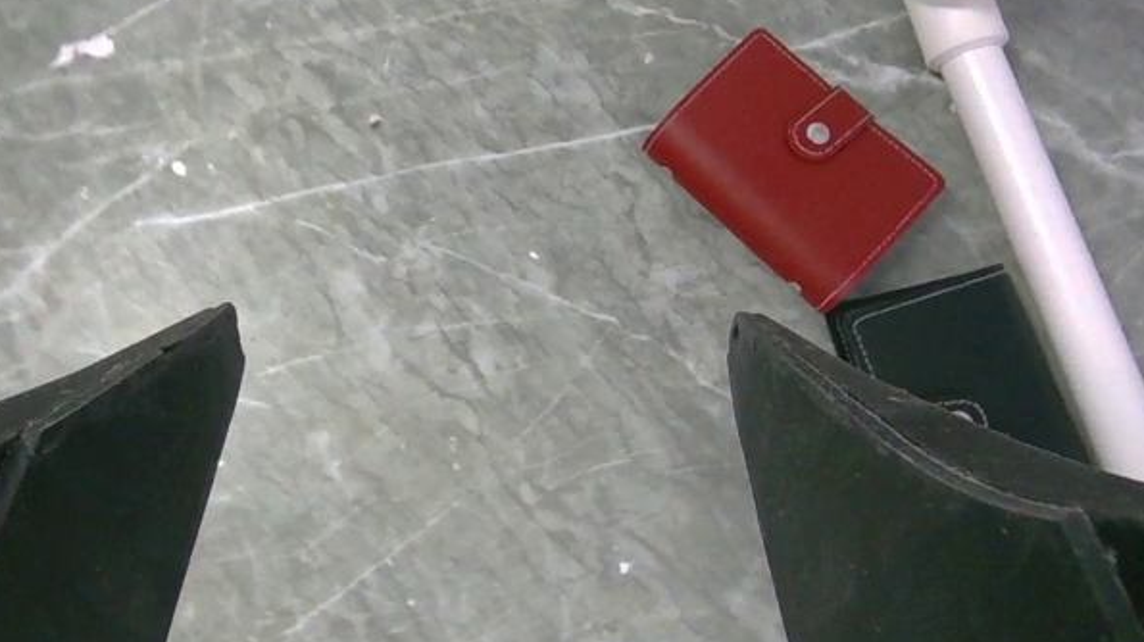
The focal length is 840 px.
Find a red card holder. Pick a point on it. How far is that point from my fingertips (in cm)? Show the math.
Where the fingertips would meet: at (478, 333), depth ~ 14.9 cm
Red card holder: at (770, 141), depth ~ 35.3 cm
Ahead = object depth - fingertip depth = 35.3 - 14.9 = 20.4 cm
Right of the fingertips ~ 11.5 cm
Down from the fingertips ~ -5.6 cm
Straight-line distance = sqrt(ahead**2 + right**2 + down**2) = sqrt(20.4**2 + 11.5**2 + (-5.6)**2) = 24.1 cm
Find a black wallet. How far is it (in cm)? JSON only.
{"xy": [941, 337], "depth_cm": 33.1}
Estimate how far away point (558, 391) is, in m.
0.356
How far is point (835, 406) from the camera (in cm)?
10.0
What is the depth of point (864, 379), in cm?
10.9
